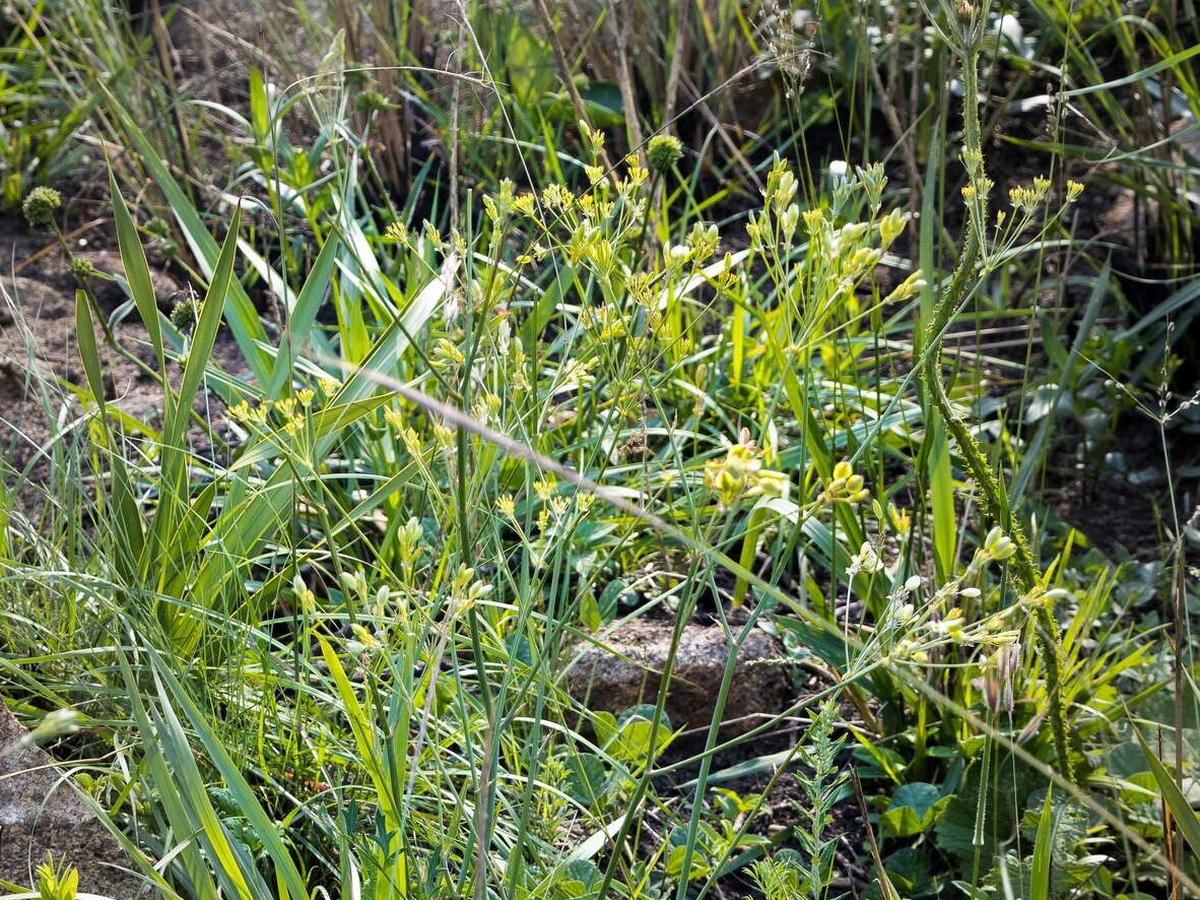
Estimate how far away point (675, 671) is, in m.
2.13
